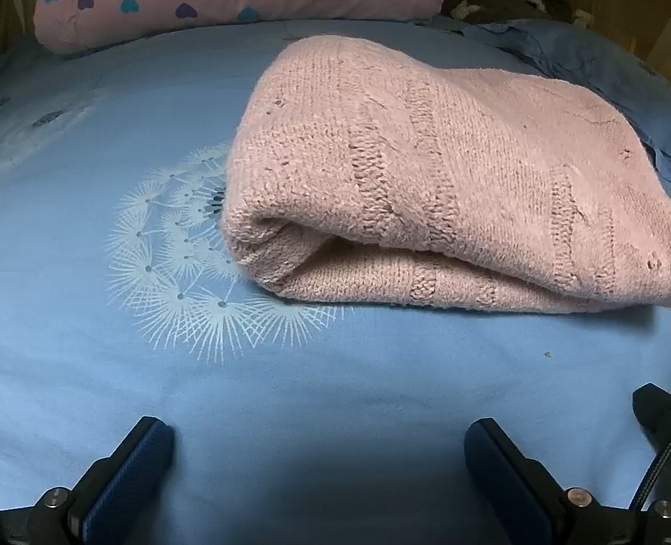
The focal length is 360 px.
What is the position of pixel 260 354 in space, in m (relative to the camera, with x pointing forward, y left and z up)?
(0.116, 0.025, -0.027)

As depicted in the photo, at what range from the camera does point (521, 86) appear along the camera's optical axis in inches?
7.73

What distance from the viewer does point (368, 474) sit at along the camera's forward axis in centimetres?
9.2

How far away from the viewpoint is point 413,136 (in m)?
0.119

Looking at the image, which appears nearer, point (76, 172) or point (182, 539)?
point (182, 539)

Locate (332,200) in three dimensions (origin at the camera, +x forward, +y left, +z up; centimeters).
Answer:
(10.9, 0.1, 2.2)

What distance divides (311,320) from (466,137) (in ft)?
0.298

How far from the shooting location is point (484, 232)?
116 mm

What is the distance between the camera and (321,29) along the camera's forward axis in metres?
0.494

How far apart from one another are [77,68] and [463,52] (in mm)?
640

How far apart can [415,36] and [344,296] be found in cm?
56.8

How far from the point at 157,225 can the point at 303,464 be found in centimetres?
12.5

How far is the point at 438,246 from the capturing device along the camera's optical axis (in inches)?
4.69

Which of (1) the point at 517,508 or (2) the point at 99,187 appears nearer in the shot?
(1) the point at 517,508

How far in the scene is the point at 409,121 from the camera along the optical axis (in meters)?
0.122

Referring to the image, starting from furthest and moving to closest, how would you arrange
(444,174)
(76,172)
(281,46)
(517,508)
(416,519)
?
(281,46) > (76,172) > (444,174) > (416,519) > (517,508)

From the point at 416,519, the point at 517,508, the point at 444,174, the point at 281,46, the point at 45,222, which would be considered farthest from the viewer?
the point at 281,46

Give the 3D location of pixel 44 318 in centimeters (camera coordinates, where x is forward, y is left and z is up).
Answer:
(11.5, 12.5, -1.5)

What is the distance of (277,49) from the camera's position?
14.97 inches

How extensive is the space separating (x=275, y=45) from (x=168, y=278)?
0.396 meters

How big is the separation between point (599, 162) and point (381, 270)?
13.0 cm

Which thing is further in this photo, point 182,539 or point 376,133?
point 376,133

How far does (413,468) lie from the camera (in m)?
0.094
